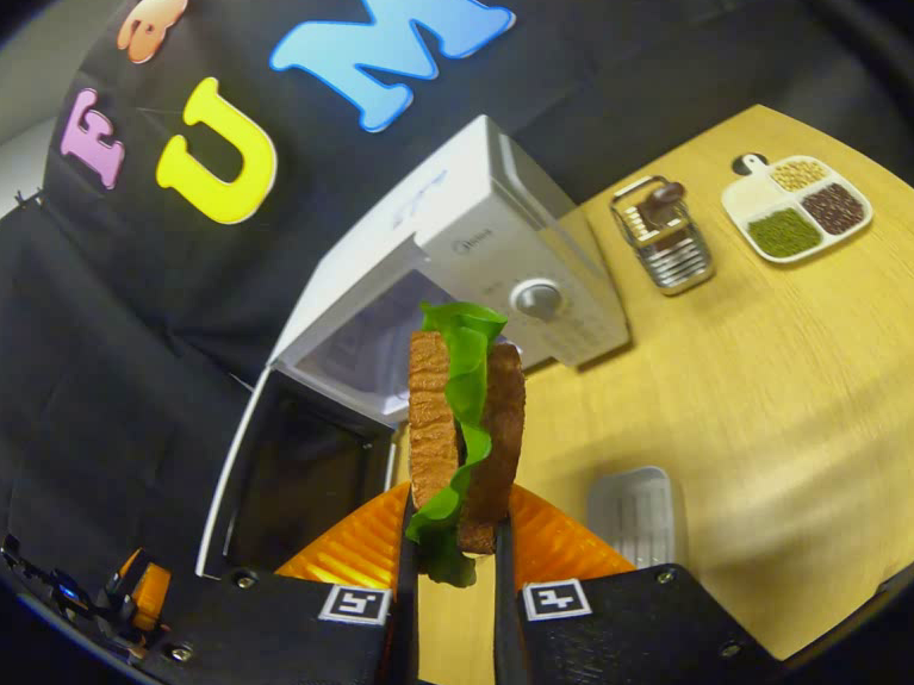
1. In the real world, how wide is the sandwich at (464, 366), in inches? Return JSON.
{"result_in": 1.4}
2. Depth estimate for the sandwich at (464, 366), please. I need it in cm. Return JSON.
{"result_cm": 11.0}
